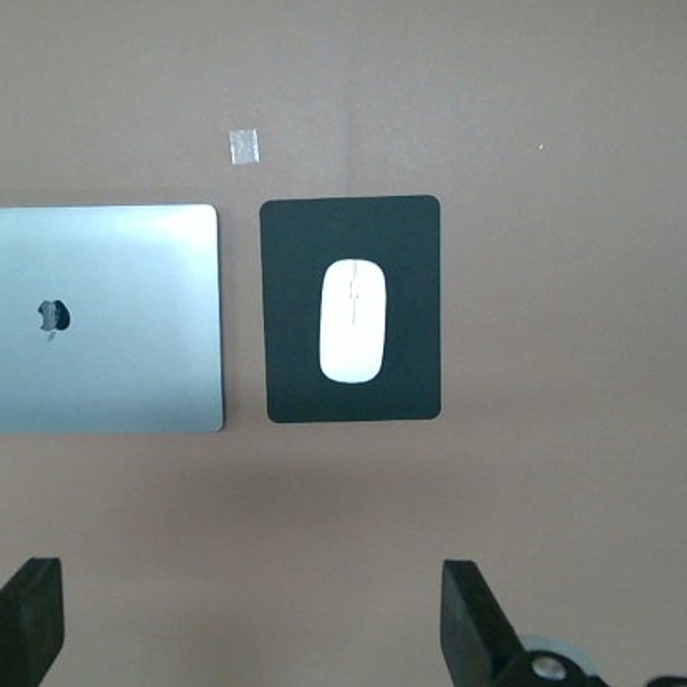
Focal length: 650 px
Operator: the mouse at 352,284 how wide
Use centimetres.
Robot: ~6.0 cm
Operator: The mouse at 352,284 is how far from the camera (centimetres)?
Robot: ~59.0 cm
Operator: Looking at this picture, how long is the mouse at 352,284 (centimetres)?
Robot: ~11.4 cm
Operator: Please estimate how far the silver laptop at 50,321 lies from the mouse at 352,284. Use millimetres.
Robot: ~281 mm
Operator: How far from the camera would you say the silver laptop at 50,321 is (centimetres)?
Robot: ~59.4 cm
